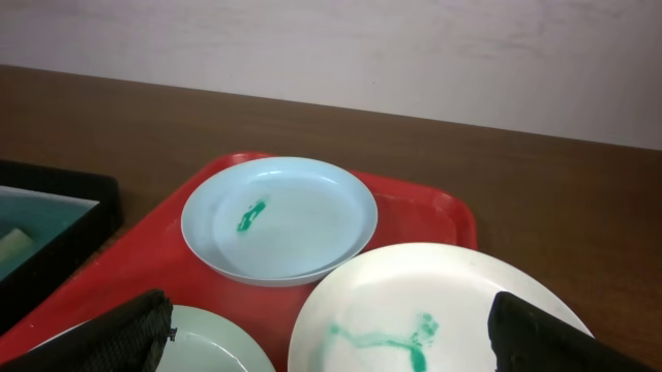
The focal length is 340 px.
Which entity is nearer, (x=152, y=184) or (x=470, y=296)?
(x=470, y=296)

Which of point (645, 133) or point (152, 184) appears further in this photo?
point (645, 133)

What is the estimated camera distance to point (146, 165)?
426 millimetres

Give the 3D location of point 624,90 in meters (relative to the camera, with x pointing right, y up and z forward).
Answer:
(0.447, 0.143, 0.501)

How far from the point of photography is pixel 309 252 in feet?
1.020

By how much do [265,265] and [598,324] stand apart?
10.91 inches

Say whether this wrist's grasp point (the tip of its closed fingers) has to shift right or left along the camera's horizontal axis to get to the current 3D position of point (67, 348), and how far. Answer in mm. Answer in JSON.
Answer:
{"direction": "left", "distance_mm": 48}

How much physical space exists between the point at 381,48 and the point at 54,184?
1.573 feet

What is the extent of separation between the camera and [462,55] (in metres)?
0.528

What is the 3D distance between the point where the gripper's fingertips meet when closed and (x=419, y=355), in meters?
0.174

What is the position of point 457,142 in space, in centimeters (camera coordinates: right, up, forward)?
(20.4, 6.7, 52.6)

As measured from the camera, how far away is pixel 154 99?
613 mm

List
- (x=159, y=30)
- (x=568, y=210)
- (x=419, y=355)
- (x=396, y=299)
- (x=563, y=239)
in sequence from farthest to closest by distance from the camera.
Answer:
(x=159, y=30)
(x=568, y=210)
(x=563, y=239)
(x=396, y=299)
(x=419, y=355)

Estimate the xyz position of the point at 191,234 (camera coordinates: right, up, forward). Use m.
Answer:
(-0.125, -0.045, 0.307)

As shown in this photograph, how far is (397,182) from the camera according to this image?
15.42 inches

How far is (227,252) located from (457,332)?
0.663 ft

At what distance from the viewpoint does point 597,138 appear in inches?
21.56

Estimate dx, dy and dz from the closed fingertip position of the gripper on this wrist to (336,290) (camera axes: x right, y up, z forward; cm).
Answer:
(0.7, -4.7, 16.4)

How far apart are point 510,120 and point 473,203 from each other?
0.831 ft

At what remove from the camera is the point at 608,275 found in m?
0.311

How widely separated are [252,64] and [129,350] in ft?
1.982

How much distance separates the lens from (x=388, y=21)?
0.526 metres

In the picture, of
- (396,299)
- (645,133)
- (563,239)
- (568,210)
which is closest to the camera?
(396,299)

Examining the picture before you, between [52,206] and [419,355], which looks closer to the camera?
[419,355]

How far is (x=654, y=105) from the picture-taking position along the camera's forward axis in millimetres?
504

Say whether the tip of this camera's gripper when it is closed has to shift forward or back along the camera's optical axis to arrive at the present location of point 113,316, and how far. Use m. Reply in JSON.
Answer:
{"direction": "back", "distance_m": 0.021}

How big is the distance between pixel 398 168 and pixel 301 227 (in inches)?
7.07
